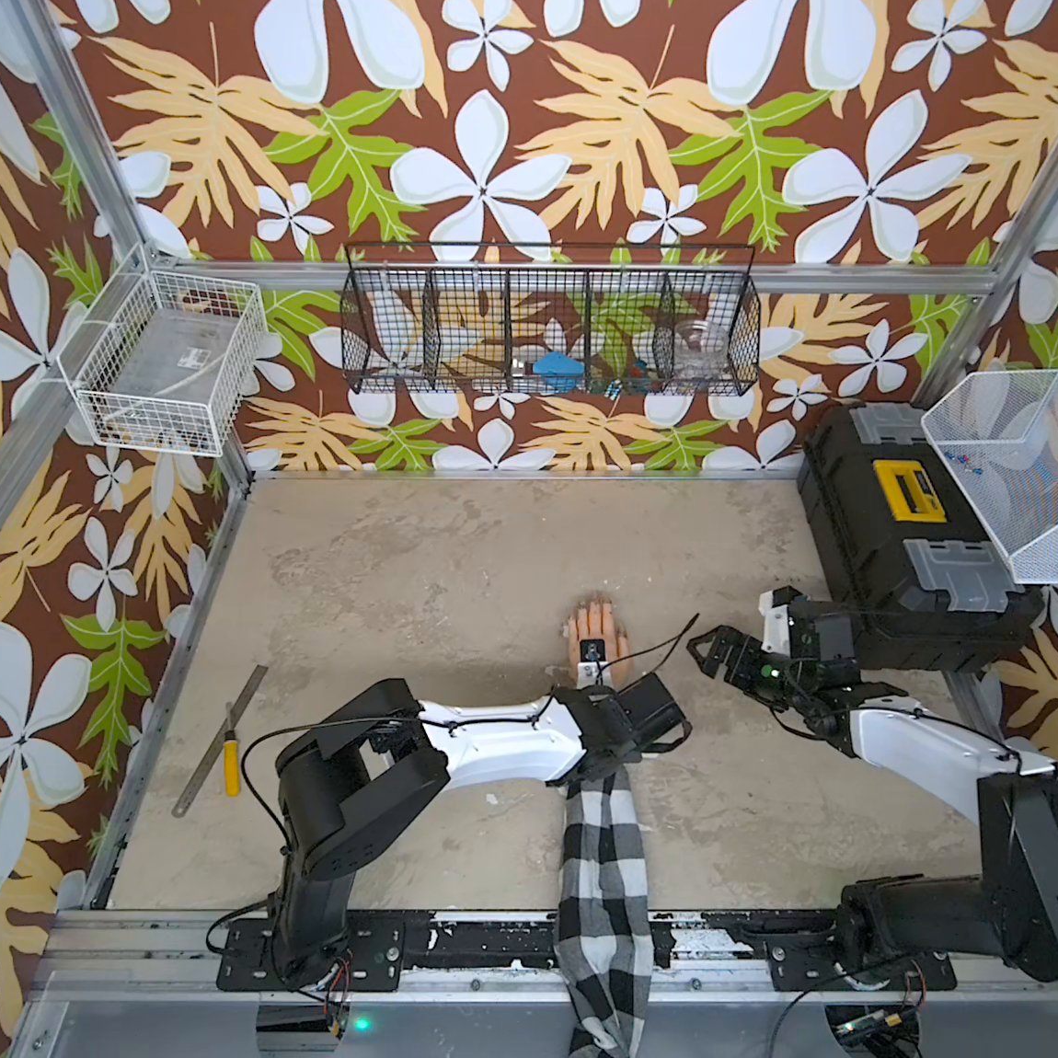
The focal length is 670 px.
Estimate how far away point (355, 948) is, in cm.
75.3
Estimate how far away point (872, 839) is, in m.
0.84
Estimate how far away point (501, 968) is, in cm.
75.0
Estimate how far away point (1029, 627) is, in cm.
89.4
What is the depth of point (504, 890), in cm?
80.4
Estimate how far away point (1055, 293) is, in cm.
87.1
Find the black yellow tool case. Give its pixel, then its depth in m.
(915, 580), 0.869 m
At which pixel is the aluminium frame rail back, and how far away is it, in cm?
(298, 276), 93.7 cm
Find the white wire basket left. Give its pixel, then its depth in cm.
(163, 361), 86.9 cm
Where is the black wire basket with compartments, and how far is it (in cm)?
(483, 318), 100.1 cm
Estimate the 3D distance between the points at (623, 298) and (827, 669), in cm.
57.1
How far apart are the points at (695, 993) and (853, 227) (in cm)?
97.3
